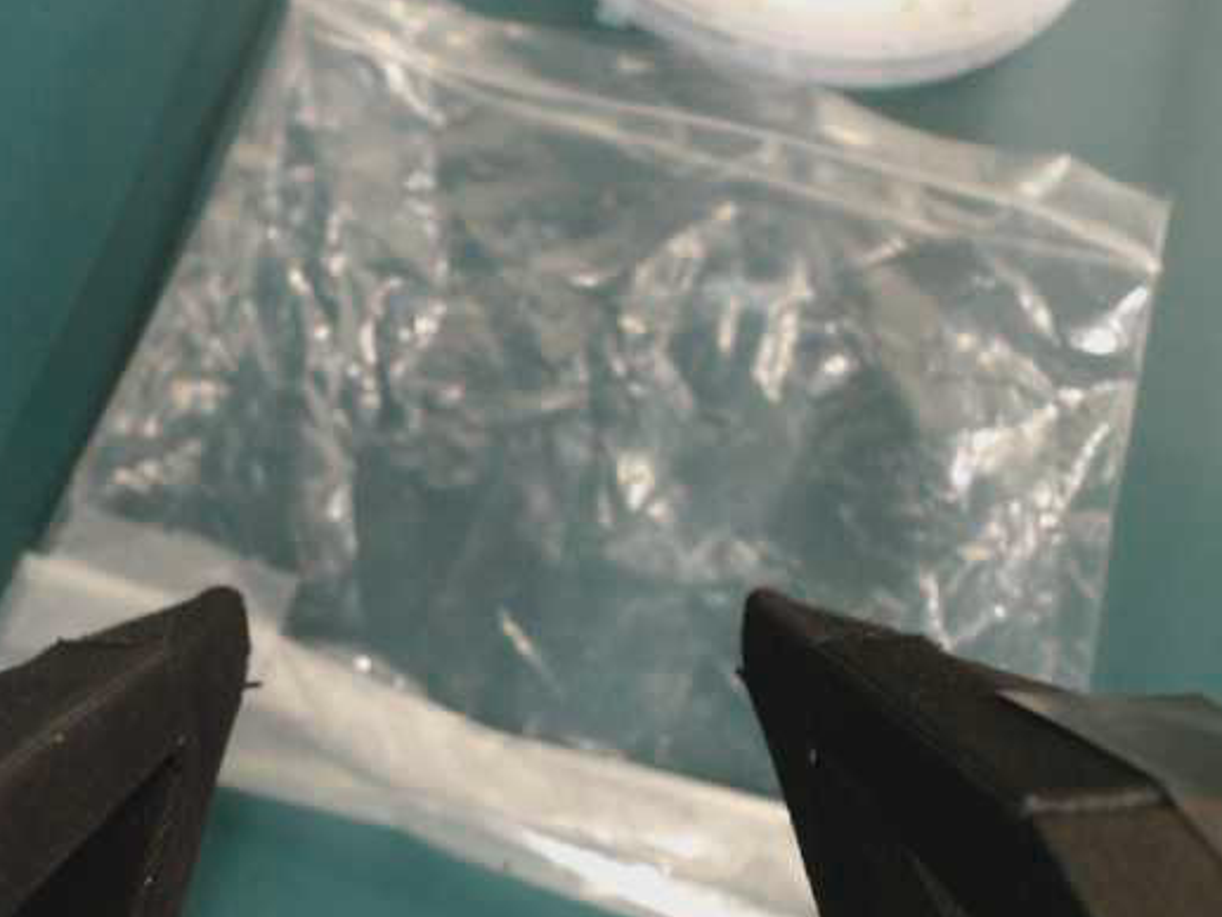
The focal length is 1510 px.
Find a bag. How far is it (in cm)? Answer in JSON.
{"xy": [627, 393], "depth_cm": 37.0}
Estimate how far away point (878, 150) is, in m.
0.410
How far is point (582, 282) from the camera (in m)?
0.380
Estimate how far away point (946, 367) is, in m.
0.382
